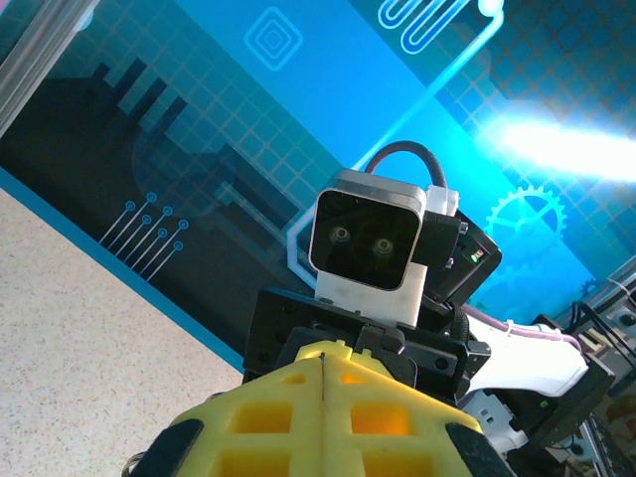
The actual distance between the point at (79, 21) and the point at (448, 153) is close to 641 mm.
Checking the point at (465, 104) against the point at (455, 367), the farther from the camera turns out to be the point at (465, 104).
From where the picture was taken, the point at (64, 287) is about 561 mm away.
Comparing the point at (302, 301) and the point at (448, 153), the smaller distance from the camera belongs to the point at (302, 301).
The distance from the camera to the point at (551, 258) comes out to 740 mm.
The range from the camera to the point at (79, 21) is 602 mm.
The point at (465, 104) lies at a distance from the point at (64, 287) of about 698 mm.
